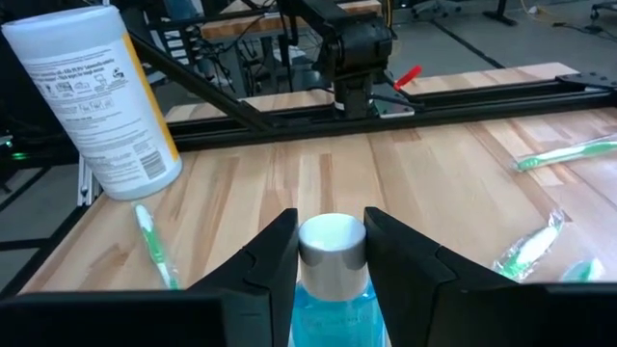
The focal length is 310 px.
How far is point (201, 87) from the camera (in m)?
0.43
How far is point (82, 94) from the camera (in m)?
0.32
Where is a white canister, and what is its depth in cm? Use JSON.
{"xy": [71, 44], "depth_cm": 29.6}
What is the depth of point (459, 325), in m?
0.06
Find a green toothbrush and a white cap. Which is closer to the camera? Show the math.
Green toothbrush: at (145, 217), depth ~ 35.8 cm
White cap: at (333, 232), depth ~ 10.3 cm
Comparison: 10.3 < 35.8
Answer: white cap
